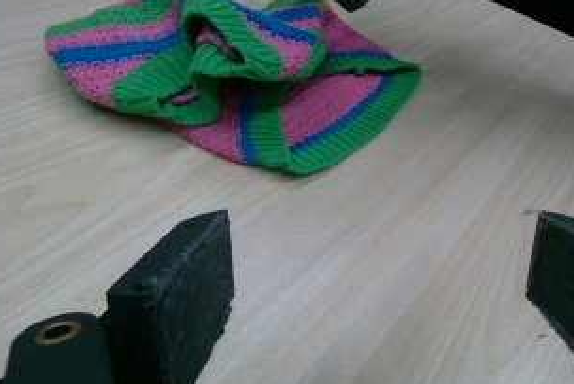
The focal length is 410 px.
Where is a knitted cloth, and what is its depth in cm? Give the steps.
Location: (276, 89)
Endpoints: (110, 6), (385, 122)
Size in the image = √((385 − 110)² + (122 − 6)²) = 298 px
Physical size ≈ 16.9 cm
Depth = focal length × physical size / size in the image = 410 × 16.9 / 298 = 23.3 cm
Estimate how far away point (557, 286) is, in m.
0.089
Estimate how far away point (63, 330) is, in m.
0.062
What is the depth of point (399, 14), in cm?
37.2
